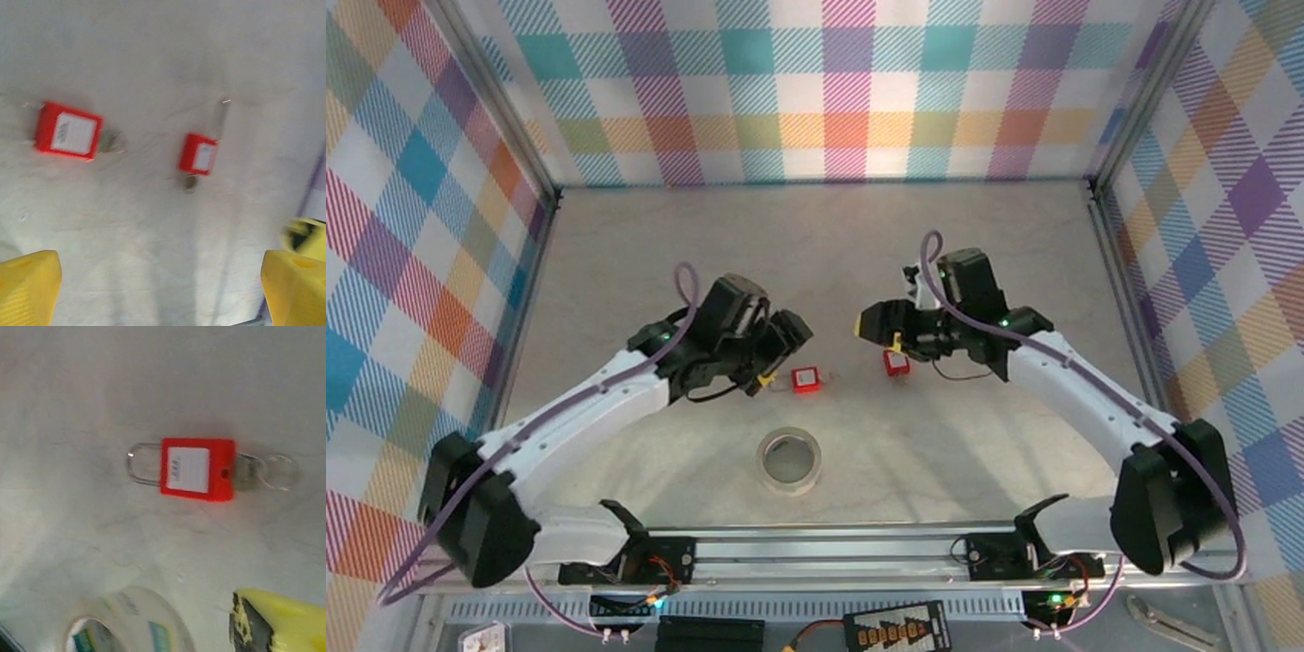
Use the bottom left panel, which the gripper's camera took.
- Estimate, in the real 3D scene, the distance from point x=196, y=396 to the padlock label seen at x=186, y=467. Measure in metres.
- Roughly 0.052 m.
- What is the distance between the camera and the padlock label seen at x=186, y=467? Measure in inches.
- Roughly 10.7 in.
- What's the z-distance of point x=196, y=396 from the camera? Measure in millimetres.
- Roughly 286 mm.
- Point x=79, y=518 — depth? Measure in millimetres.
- Roughly 375 mm.
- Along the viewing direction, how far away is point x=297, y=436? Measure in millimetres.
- Roughly 244 mm.
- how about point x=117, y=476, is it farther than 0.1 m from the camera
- Yep.
